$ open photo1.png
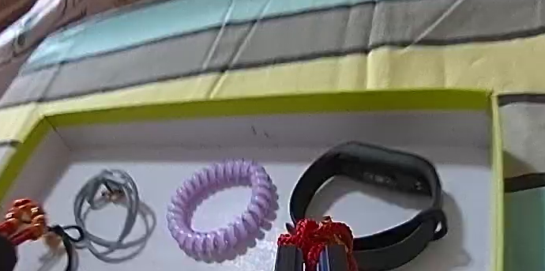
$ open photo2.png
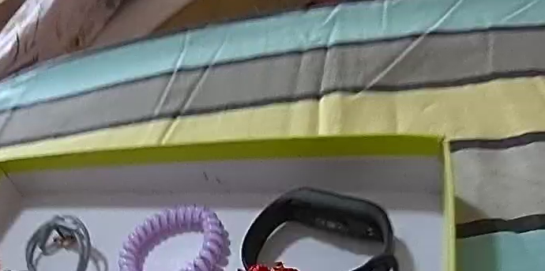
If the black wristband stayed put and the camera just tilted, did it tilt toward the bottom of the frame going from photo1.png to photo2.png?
no
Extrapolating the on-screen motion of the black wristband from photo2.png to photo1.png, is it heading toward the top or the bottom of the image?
the top
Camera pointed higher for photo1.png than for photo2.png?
no
